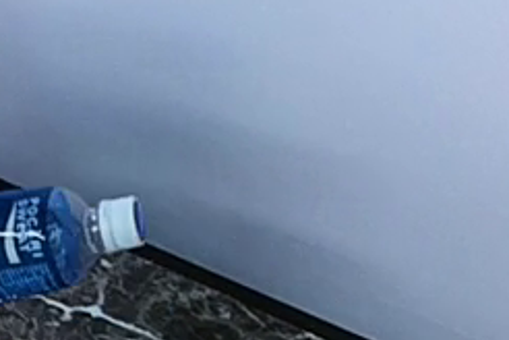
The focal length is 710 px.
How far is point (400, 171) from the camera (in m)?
0.522
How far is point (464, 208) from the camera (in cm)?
50.8
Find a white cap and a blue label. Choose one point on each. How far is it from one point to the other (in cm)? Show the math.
White cap: pixel (118, 216), depth ≈ 43.1 cm
Blue label: pixel (17, 243), depth ≈ 38.3 cm
Difference in the image plane ≈ 5.3 cm
Depth difference = 43.1 − 38.3 = 4.8 cm
Distance = √(difference in the image plane² + depth difference²) = √(5.3² + 4.8²) = 7.2 cm
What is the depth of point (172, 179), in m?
0.675
